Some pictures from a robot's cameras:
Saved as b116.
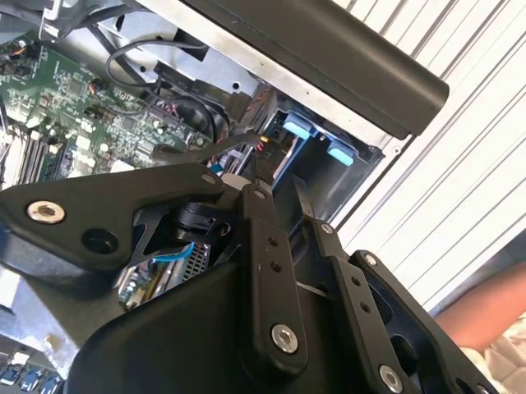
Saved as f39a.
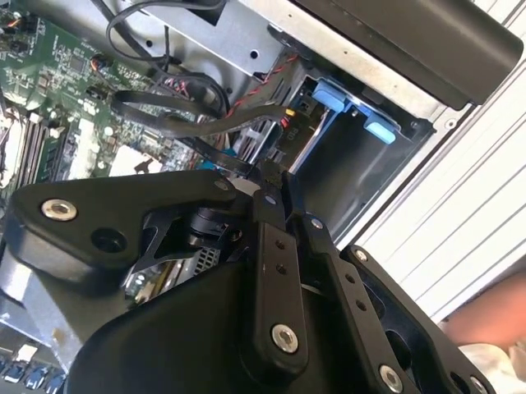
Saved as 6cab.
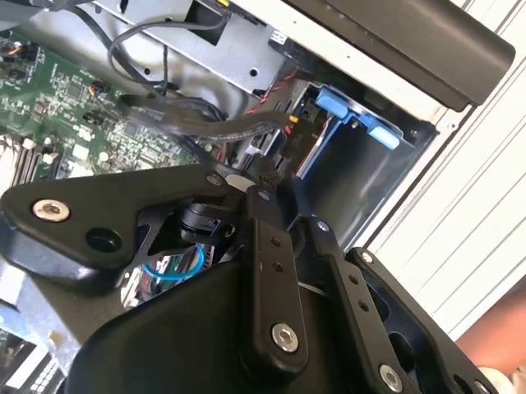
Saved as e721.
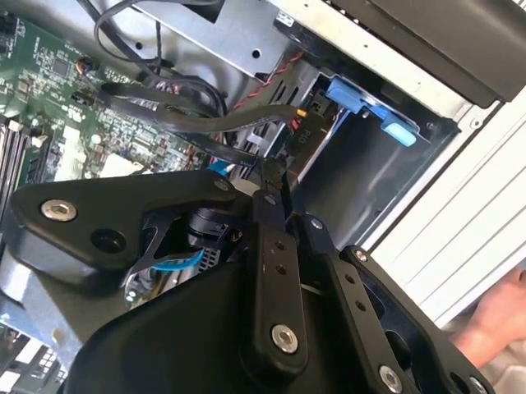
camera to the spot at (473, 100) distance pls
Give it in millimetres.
137 millimeters.
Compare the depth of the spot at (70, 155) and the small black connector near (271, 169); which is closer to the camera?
The small black connector near (271, 169).
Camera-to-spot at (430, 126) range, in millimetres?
159 millimeters.
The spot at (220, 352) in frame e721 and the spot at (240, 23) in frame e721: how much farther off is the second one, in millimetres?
121 millimeters.
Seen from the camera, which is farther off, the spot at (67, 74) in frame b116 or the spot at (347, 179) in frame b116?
The spot at (67, 74) in frame b116.
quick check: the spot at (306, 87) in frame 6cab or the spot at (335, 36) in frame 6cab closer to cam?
The spot at (335, 36) in frame 6cab.
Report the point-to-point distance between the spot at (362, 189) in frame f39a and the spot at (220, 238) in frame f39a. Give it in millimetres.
122 millimeters.
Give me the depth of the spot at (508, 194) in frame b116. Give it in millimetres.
383 millimeters.
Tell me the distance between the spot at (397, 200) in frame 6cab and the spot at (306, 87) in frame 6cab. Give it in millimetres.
77 millimeters.
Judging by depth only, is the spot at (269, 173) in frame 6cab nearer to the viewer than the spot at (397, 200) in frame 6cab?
Yes.
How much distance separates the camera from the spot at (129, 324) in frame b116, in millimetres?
60 millimeters.
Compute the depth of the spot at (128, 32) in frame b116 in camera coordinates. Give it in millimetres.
223 millimeters.
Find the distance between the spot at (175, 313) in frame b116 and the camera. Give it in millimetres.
67 millimeters.
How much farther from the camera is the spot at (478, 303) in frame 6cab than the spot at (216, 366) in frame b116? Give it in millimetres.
347 millimeters.
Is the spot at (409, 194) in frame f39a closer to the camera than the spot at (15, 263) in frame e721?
No.
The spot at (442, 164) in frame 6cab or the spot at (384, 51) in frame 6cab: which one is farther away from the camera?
The spot at (442, 164) in frame 6cab.
